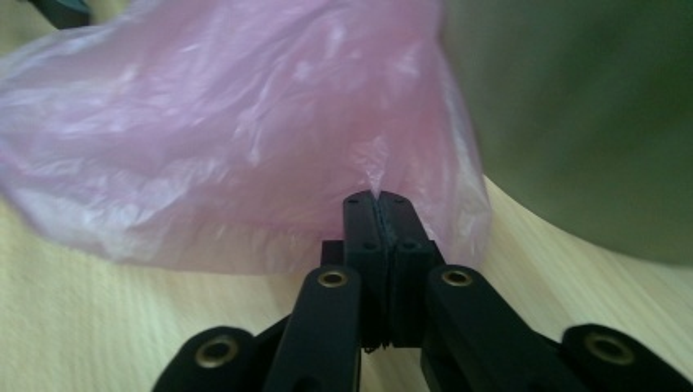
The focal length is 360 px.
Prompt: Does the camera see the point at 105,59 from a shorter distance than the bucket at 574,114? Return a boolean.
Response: False

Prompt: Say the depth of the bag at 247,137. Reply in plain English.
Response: Somewhere near 4.4 inches.

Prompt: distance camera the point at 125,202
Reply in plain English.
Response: Looks like 3.8 inches.

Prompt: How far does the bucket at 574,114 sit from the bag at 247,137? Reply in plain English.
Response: About 3.6 inches apart.

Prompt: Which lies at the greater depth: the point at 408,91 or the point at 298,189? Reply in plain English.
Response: The point at 408,91.

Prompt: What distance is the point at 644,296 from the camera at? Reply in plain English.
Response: 4.2 inches from the camera.

